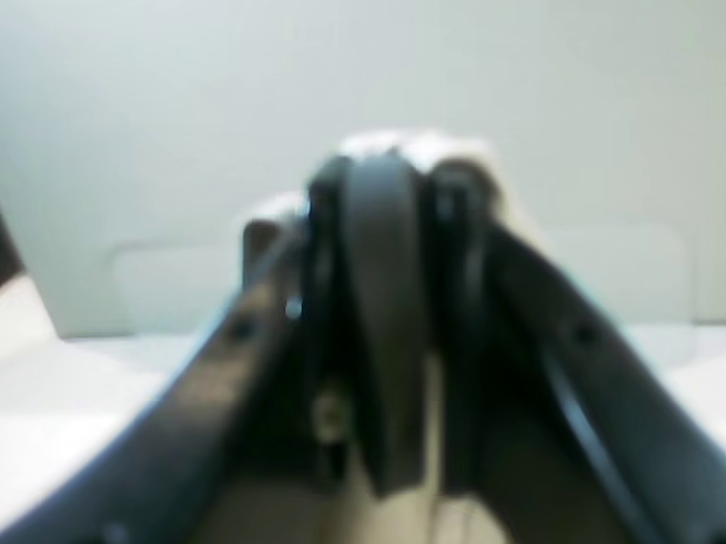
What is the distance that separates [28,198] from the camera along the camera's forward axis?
0.764 metres

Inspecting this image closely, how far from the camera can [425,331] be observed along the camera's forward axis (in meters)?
0.098

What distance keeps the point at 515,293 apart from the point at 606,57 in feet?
1.723

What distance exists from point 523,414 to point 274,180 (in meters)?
0.616

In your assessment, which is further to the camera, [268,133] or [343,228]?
[268,133]

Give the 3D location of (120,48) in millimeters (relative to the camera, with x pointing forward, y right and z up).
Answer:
(663, -194, 180)

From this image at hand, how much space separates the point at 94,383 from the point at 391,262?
28.00 inches

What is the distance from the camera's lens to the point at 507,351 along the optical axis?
88 mm

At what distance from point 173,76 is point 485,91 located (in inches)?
10.00

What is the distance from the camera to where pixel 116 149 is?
71.3cm

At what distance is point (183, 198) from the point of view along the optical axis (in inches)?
28.38

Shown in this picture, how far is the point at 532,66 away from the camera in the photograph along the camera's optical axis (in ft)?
1.911

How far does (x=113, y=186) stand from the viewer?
73.3cm

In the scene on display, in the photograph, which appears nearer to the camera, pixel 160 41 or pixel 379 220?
pixel 379 220

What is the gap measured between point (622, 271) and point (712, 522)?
0.617 meters

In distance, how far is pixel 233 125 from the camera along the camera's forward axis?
67.0cm

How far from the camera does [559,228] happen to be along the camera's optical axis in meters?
0.642

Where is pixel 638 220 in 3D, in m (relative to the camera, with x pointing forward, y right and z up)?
(0.621, 0.219, 0.041)

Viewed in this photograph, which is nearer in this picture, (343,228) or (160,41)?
(343,228)

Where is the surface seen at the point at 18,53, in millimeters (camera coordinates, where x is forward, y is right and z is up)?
(690, -286, 183)

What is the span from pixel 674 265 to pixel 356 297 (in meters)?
0.590
